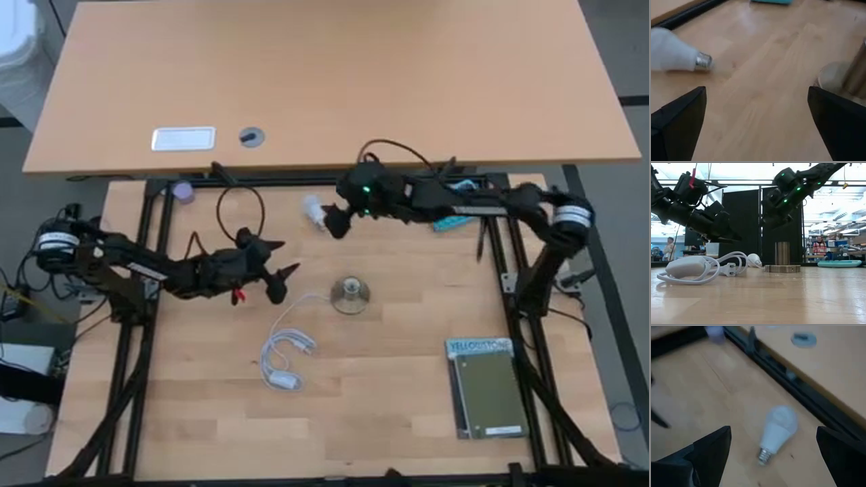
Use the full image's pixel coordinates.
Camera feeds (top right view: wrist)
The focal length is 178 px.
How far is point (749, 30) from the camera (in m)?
0.345
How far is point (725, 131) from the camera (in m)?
0.177
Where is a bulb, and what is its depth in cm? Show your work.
Location: (669, 51)
Endpoints: (674, 34), (674, 69)
Span in the image = 69 − 34 = 35 px
True span ≈ 4.9 cm
Depth = focal length × true span / span in the image = 178 × 4.9 / 35 = 24.9 cm
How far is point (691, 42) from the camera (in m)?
0.306
